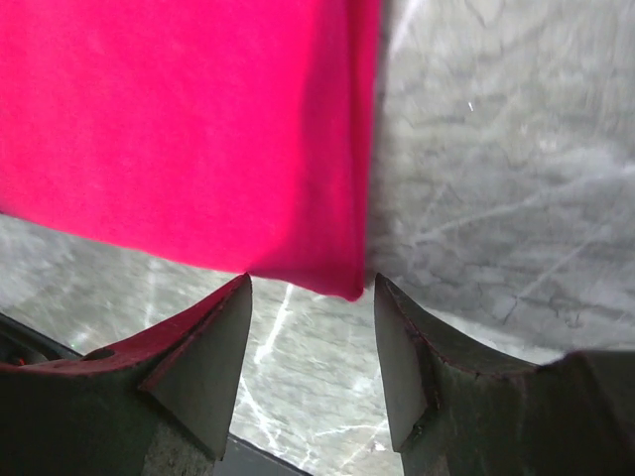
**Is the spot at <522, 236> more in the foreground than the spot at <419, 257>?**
yep

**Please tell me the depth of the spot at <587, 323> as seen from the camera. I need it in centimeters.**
roughly 12.2 centimetres

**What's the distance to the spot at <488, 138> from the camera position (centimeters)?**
roughly 10.8 centimetres

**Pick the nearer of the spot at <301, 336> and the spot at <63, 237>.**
the spot at <301, 336>

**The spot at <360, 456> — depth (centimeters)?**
roughly 22.8 centimetres

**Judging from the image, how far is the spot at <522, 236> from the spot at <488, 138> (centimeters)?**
roughly 3.2 centimetres

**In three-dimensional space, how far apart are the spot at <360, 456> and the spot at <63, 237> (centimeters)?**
roughly 23.6 centimetres

